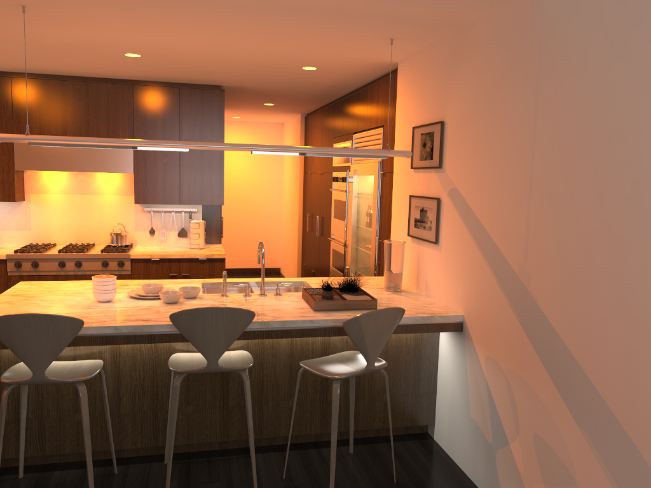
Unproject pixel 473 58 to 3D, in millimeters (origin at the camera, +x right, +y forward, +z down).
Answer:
(840, 3202, -1056)

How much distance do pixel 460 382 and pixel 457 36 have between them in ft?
6.80

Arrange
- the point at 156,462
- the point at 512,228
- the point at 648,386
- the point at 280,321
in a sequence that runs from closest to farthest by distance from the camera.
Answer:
the point at 648,386 → the point at 512,228 → the point at 280,321 → the point at 156,462

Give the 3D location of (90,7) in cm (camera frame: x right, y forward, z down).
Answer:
(-130, 313, -131)

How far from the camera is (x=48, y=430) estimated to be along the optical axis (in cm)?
315

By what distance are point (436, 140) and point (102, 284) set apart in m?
2.25

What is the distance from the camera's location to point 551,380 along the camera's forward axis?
98.7 inches

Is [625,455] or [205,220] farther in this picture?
[205,220]

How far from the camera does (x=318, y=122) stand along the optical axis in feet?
23.9

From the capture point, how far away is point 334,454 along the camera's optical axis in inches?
113

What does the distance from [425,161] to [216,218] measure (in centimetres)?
312

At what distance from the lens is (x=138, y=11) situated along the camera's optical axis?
10.4 ft

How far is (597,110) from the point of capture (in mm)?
2222

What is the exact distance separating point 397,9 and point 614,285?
5.90 feet

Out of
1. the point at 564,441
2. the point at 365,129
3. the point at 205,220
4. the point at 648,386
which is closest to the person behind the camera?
the point at 648,386

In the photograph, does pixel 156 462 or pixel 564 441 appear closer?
pixel 564 441

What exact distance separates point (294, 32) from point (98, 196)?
3269mm

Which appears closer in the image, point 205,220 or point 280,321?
point 280,321

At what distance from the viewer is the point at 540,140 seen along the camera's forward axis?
102 inches

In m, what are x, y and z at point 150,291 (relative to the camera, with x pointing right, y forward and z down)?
(-1.10, 3.54, 0.30)

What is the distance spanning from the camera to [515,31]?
278 cm

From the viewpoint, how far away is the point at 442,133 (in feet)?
11.7

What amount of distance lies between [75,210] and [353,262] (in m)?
2.91
